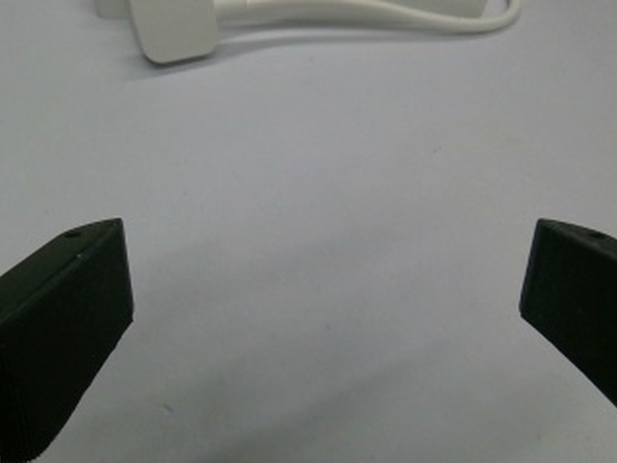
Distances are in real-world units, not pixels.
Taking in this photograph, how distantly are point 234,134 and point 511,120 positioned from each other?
130 mm

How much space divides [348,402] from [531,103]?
17.4cm

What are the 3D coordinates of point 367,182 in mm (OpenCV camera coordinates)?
(24, -20, 169)

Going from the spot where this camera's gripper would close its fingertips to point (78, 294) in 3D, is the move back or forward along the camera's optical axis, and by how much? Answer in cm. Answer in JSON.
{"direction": "back", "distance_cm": 4.0}

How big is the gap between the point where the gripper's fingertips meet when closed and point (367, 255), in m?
0.041

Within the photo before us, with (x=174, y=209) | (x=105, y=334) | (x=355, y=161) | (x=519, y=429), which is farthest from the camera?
(x=355, y=161)

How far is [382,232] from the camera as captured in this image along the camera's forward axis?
6.15 inches

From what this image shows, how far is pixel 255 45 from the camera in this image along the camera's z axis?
0.693 feet

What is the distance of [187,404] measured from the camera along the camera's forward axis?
0.379 ft

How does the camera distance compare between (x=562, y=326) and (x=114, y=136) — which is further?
(x=114, y=136)

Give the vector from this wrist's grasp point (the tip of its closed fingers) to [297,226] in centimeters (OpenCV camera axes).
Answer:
(-1.1, -0.4, 4.1)

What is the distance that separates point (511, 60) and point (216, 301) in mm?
204

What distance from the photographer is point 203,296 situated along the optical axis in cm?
13.4

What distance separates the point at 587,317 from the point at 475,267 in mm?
73

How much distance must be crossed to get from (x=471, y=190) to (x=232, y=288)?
0.345ft

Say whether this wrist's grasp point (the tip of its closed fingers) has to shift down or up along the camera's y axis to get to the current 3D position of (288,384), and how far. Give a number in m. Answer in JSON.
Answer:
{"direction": "down", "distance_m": 0.043}

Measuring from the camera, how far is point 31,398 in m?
0.061

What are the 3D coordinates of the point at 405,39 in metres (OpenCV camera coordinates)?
(0.053, -0.105, 0.229)

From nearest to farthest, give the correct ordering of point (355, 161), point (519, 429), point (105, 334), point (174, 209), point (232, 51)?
point (105, 334) → point (519, 429) → point (174, 209) → point (355, 161) → point (232, 51)

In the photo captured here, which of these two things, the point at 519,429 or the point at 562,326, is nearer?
the point at 562,326

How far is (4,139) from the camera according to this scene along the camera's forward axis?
0.521ft

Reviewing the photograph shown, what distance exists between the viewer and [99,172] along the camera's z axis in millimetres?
156

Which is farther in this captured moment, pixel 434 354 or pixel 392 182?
pixel 392 182

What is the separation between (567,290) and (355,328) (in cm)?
6.5

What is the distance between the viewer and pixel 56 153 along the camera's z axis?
158 millimetres

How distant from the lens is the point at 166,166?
0.161 meters

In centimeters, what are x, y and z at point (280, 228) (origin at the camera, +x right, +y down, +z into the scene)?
(-1.0, -0.1, 15.2)
